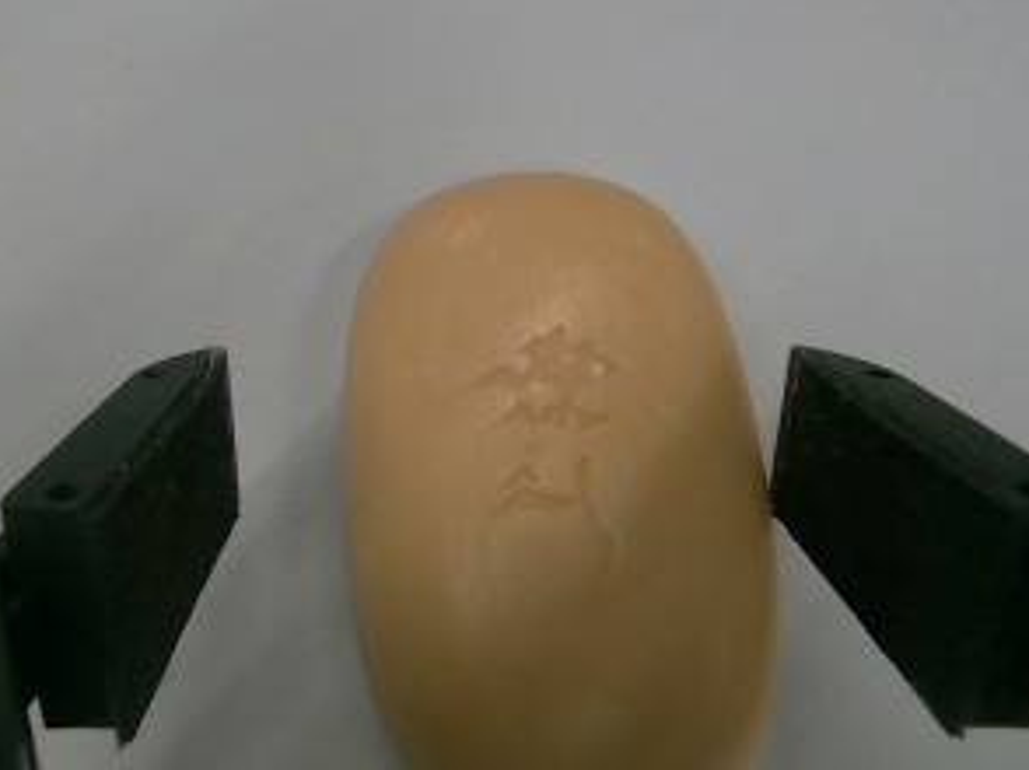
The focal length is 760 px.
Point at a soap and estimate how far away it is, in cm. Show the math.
Location: (558, 516)
Edges: (344, 470), (761, 470)
Size in the image = 761 - 344 = 417 px
Actual size ≈ 5.2 cm
Distance = focal length * actual size / size in the image = 760 * 5.2 / 417 = 9.5 cm
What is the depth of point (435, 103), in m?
0.145
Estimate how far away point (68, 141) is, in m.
0.145
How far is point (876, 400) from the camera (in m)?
0.078
